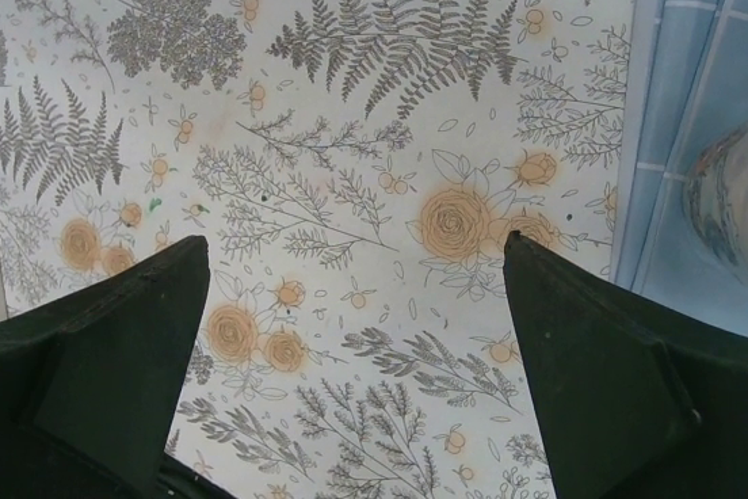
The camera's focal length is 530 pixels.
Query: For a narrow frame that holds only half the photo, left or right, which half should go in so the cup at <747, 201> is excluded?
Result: left
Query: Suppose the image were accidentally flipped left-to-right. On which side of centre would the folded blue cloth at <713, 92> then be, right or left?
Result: left
